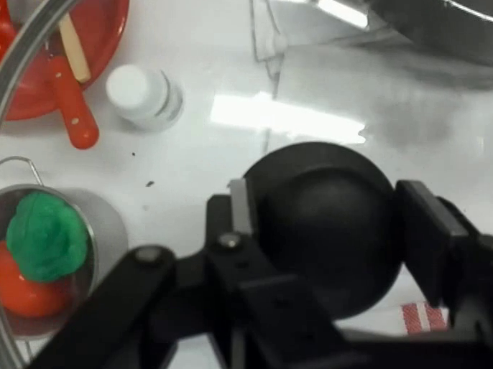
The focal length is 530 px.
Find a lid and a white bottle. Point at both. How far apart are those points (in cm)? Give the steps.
Lid: at (256, 23), depth ≈ 39.2 cm
White bottle: at (144, 93), depth ≈ 32.6 cm
Offset in the image plane ≈ 9.4 cm
Depth offset = 39.2 - 32.6 = 6.6 cm
Distance = sqrt(offset in the image plane^2 + depth offset^2) = sqrt(9.4^2 + 6.6^2) = 11.5 cm
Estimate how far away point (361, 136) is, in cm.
37.0
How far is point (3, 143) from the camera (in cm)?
42.1
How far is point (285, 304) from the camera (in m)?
0.10
